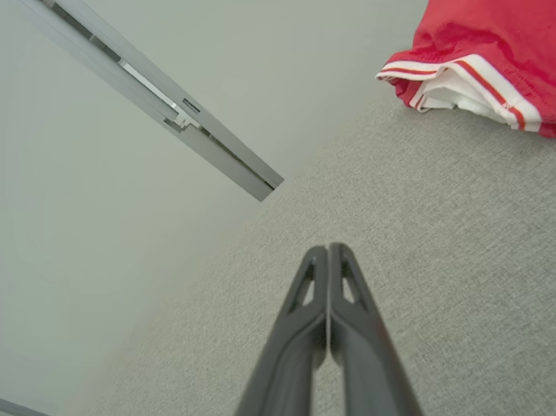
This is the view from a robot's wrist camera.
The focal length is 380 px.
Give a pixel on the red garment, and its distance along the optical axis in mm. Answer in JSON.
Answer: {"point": [538, 37], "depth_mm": 203}
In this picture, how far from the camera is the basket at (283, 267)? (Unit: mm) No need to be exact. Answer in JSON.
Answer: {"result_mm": null}
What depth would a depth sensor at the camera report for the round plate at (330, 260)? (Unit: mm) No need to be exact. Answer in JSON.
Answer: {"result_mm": null}
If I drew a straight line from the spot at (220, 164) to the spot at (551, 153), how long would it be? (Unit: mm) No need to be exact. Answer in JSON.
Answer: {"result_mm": 666}
